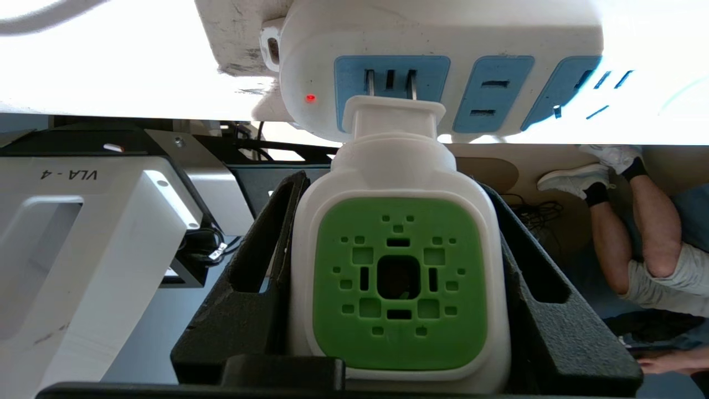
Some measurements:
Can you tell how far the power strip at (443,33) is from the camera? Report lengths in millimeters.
110 millimeters.
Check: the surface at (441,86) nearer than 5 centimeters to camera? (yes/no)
No.
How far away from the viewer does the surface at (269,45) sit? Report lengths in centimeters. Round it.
14 centimeters.
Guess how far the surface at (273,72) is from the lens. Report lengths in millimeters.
157 millimeters.
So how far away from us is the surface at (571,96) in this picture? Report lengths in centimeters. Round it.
13 centimeters.
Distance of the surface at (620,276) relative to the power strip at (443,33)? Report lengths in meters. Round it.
1.61 meters.
